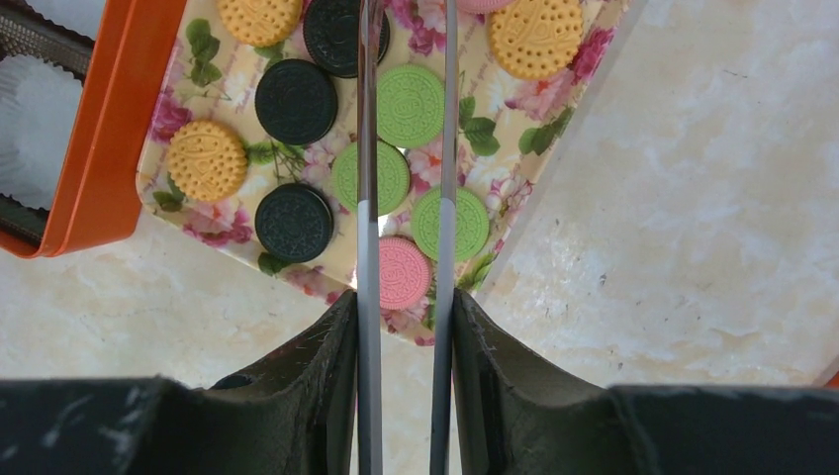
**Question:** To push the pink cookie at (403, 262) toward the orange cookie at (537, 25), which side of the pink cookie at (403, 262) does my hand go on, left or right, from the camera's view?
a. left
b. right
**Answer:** a.

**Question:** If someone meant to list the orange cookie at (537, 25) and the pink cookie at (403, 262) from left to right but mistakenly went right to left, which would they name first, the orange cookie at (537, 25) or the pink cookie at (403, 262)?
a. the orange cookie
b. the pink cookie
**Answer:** a.

